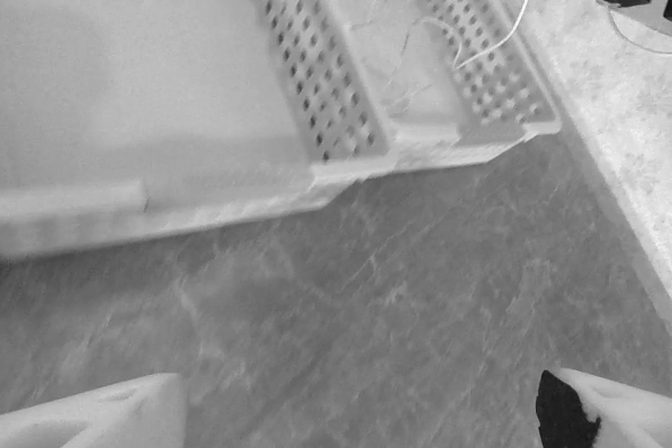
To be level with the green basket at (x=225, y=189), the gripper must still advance 5 inches.
